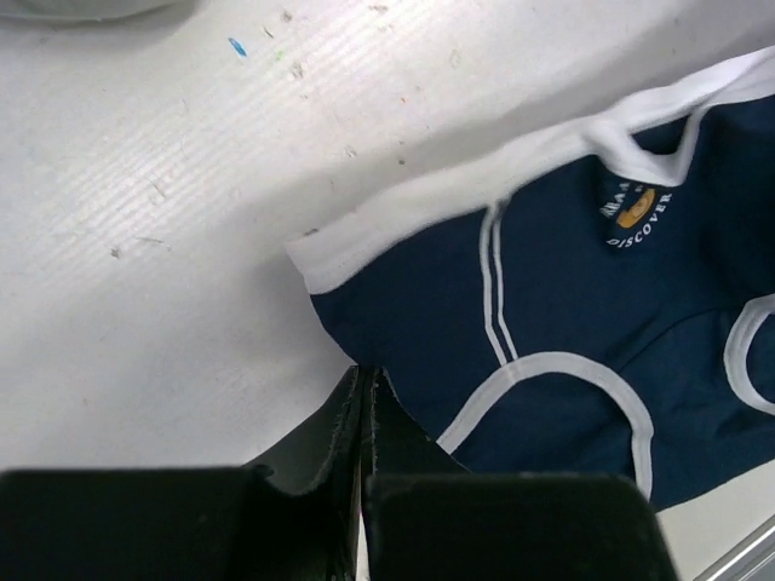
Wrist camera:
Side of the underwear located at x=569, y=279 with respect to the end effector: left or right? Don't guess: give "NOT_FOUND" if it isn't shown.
It's right for the underwear located at x=569, y=279.
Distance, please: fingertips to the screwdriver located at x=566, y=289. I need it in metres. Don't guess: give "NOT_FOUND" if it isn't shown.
NOT_FOUND
